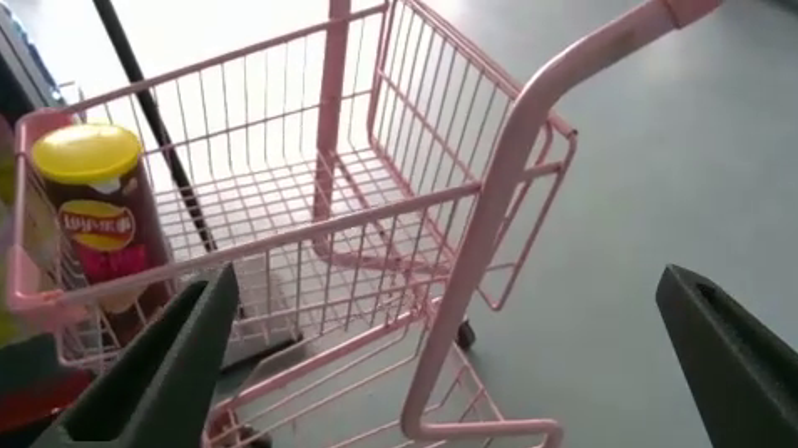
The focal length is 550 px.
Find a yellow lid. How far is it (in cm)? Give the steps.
Pixel: (87, 152)
Endpoints: (30, 153), (141, 153)
Apparent span = 141 - 30 = 111 px
True span ≈ 7.1 cm
Distance = focal length · true span / apparent span = 550 · 7.1 / 111 = 35.2 cm
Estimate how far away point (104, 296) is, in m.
0.412
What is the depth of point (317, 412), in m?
1.170
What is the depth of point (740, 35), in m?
2.359
